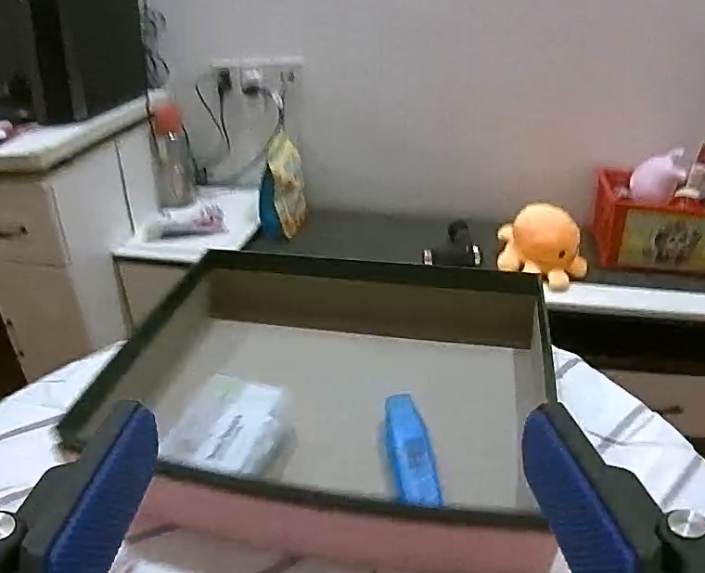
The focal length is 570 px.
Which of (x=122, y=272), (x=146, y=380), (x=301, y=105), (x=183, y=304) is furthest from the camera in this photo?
(x=301, y=105)

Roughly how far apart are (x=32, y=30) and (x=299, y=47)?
2.120 ft

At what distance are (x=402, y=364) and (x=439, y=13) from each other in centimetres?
103.6

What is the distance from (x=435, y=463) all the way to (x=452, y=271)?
162 mm

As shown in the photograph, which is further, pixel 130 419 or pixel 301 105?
pixel 301 105

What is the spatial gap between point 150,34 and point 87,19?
278mm

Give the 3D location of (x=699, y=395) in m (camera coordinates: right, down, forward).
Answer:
(0.758, 0.243, 1.071)

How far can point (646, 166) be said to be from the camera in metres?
1.13

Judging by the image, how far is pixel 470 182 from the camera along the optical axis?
138.2 cm

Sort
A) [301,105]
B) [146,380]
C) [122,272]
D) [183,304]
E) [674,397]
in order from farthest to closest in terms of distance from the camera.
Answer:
[301,105] → [122,272] → [674,397] → [183,304] → [146,380]

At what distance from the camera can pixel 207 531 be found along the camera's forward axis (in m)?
0.29

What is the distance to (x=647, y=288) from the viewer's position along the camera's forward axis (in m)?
1.09

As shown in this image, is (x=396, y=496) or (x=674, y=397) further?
(x=674, y=397)

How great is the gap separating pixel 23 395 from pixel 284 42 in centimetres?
114.1

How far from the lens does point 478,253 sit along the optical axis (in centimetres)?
120.6

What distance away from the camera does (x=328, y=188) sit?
58.07 inches

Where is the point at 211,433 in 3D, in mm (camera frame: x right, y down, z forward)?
(-83, 87, 325)

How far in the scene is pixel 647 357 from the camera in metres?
1.07

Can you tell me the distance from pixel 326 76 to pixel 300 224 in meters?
0.37

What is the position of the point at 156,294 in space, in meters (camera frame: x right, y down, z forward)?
(-0.454, 0.022, 1.277)

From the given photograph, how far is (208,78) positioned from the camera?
1.38 meters

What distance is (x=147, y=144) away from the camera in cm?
134.0

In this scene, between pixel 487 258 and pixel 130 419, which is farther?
pixel 487 258
